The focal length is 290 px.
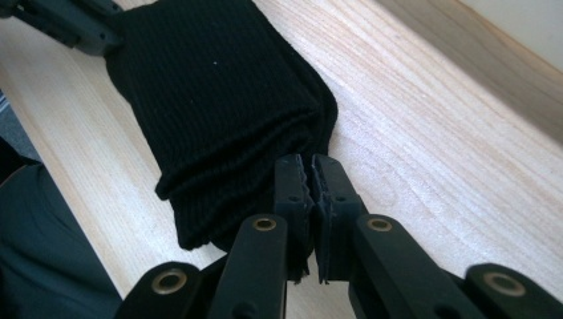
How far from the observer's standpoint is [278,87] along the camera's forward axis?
120mm

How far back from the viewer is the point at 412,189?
0.412 feet

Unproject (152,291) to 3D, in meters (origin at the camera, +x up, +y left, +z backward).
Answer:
(-0.024, 0.023, -0.051)

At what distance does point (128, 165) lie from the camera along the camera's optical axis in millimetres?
159

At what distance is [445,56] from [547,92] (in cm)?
4.3

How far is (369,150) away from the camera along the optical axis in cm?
13.3

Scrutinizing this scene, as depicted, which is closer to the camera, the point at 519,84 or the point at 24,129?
the point at 519,84

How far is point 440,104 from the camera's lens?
12.9 cm

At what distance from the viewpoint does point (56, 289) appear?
0.213m

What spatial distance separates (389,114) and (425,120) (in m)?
0.016

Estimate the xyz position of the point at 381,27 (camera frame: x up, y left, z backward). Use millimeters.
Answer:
(65, -50, -142)

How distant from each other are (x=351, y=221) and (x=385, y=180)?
6.8 centimetres

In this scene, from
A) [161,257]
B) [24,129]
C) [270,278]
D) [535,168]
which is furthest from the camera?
[24,129]

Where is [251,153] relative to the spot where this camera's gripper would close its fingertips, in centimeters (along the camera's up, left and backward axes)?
(0.9, 2.0, 0.3)

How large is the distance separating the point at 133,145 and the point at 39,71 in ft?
0.311

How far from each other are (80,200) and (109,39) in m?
0.090

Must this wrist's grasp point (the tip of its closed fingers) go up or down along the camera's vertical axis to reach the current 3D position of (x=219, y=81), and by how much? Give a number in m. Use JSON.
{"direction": "up", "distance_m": 0.040}

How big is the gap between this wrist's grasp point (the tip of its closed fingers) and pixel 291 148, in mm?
12

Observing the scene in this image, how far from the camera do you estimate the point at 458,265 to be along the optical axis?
0.117 metres

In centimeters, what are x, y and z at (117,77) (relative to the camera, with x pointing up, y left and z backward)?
(4.5, 9.0, -15.8)

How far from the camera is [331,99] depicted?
0.134 metres

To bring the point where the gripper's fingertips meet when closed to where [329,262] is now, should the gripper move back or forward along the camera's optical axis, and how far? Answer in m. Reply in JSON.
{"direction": "back", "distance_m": 0.039}

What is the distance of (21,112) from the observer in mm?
184

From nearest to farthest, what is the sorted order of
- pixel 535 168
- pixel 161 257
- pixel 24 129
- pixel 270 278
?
pixel 270 278 → pixel 535 168 → pixel 161 257 → pixel 24 129

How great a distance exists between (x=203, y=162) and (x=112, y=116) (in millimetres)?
96

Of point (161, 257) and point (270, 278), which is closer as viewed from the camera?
point (270, 278)

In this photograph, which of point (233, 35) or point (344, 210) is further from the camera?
point (233, 35)
